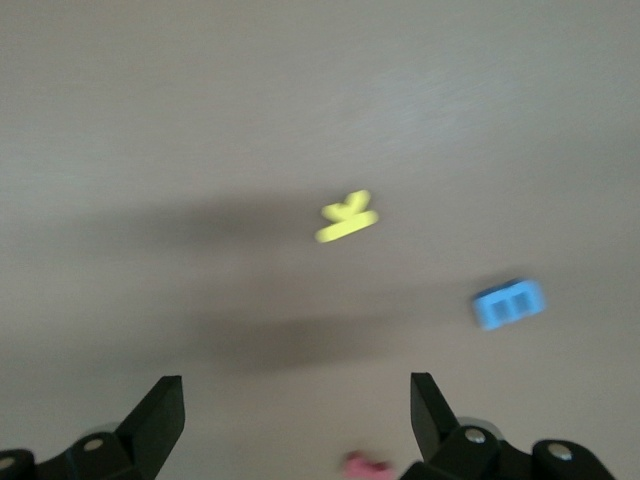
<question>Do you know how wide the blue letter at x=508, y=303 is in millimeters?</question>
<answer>25 millimeters</answer>
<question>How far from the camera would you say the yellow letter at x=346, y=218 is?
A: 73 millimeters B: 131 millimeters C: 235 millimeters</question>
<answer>C</answer>
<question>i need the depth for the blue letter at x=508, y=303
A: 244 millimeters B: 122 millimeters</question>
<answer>A</answer>
